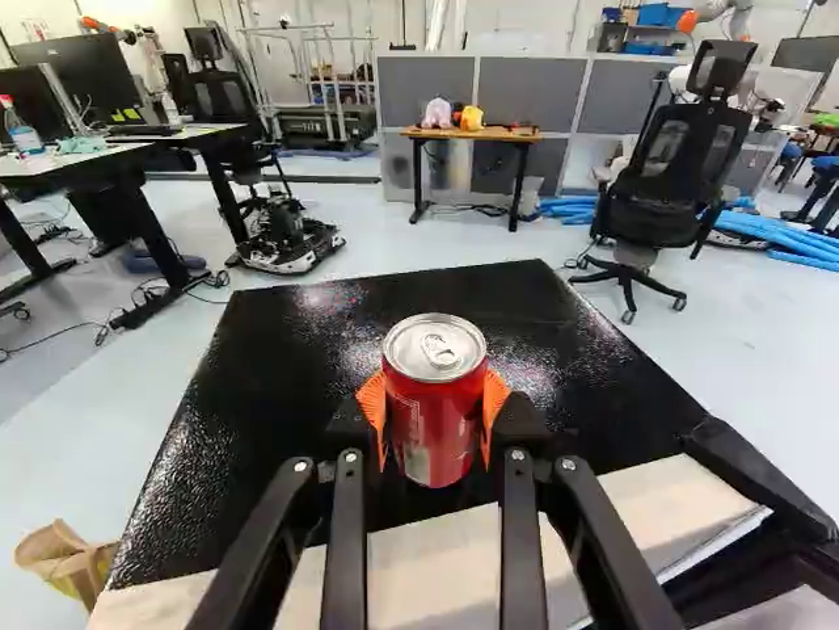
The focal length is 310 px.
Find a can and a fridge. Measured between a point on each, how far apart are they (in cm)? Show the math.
Can: at (438, 440), depth ≈ 17.3 cm
Fridge: at (251, 460), depth ≈ 24.0 cm
Offset across the image ≈ 14.9 cm
Depth offset = 24.0 - 17.3 = 6.7 cm
Total distance = √(offset across the image² + depth offset²) = √(14.9² + 6.7²) = 16.3 cm
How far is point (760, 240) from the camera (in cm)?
241.5
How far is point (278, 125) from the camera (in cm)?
451.8
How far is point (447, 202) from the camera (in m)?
3.059
